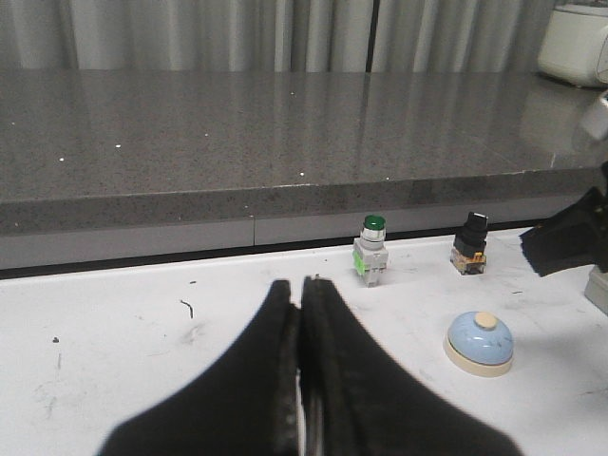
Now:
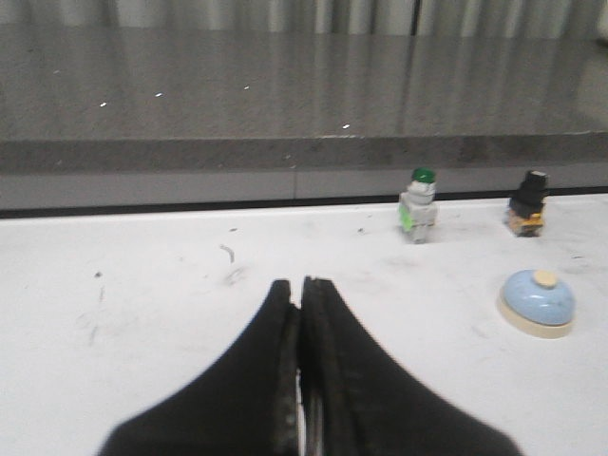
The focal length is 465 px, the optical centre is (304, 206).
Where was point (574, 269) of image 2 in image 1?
[515, 305]
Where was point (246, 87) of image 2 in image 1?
[206, 134]
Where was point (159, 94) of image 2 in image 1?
[118, 145]
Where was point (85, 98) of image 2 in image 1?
[44, 152]
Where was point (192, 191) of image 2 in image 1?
[152, 243]
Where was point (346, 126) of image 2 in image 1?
[302, 174]
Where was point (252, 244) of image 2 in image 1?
[212, 295]
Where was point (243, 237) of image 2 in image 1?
[204, 288]
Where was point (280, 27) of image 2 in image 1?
[240, 65]
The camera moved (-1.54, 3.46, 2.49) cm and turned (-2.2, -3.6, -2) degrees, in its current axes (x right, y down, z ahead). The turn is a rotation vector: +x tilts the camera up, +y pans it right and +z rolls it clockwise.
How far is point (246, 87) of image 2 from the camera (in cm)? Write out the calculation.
Match in image 1: (206, 134)
Lens distortion: small
Without the rotation = (206, 134) rotated by (2.2, 3.6, 2) degrees = (238, 114)
Shift in y = 114 - 87 = 27 px
Pixels from centre = 114 - 206 = -92 px
Depth = (focal length · move down - pixels from centre · move ahead) / shift = (465 · 3.46 - (-92) · 2.49) / 27 = (1608.9 - (-229.08)) / 27 = 1837.98 / 27 = 68.1 cm
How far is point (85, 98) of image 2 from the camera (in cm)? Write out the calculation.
Match in image 1: (44, 152)
Lens distortion: small
Without the rotation = (44, 152) rotated by (2.2, 3.6, 2) degrees = (82, 128)
Shift in y = 128 - 98 = 30 px
Pixels from centre = 128 - 206 = -78 px
Depth = (focal length · move down - pixels from centre · move ahead) / shift = (465 · 3.46 - (-78) · 2.49) / 30 = (1608.9 - (-194.22)) / 30 = 1803.12 / 30 = 60.1 cm
